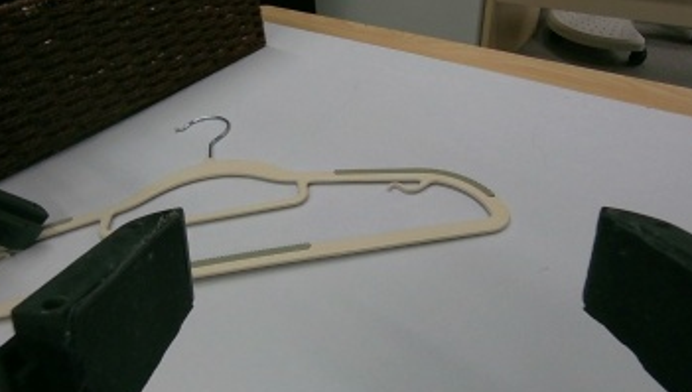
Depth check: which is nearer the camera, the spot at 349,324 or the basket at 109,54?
spot at 349,324
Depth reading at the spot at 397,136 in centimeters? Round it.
37
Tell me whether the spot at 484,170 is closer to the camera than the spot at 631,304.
No.
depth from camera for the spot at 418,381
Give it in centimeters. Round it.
21
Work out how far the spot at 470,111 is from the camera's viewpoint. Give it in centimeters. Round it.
39
